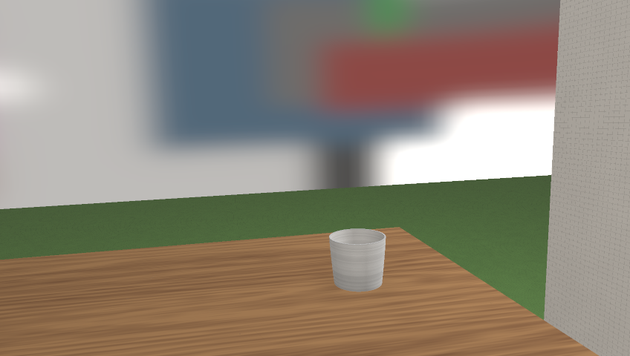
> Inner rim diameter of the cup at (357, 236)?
7.1 cm
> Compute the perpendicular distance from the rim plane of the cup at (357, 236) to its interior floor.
5.8 cm
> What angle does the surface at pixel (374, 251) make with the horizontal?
86°
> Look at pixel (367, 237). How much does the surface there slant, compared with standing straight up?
4°
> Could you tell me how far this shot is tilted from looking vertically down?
82°
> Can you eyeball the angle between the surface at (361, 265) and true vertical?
5°
